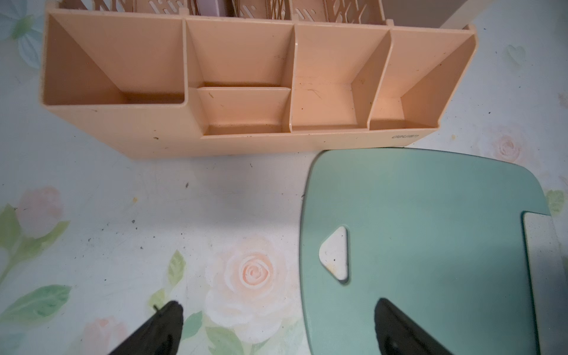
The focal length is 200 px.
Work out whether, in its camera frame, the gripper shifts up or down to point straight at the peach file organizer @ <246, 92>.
up
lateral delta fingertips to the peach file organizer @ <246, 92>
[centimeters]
left 2.8 centimetres
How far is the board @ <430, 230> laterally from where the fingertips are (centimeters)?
right 18.5 centimetres
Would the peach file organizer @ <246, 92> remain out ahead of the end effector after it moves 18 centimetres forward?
no
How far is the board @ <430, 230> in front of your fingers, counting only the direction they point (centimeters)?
13.0 centimetres
